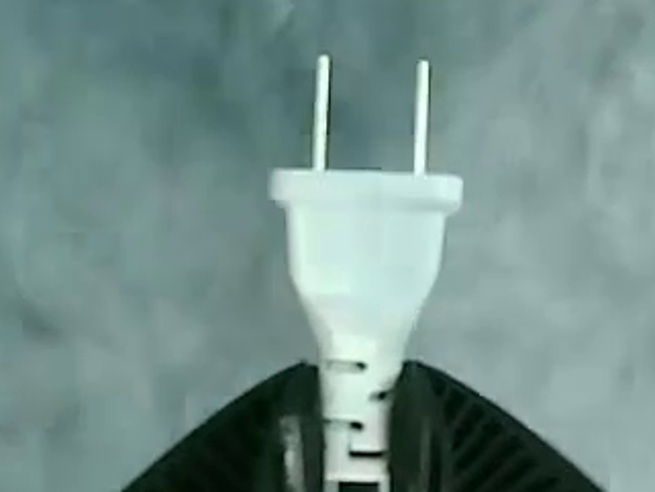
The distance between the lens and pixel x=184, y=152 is 14.8 centimetres.
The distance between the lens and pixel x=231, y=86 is 14.3 centimetres.
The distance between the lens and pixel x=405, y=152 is 14.4 centimetres.
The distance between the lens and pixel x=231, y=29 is 13.9 centimetres.
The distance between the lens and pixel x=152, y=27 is 14.0 centimetres.
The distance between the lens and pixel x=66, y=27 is 14.2 centimetres.
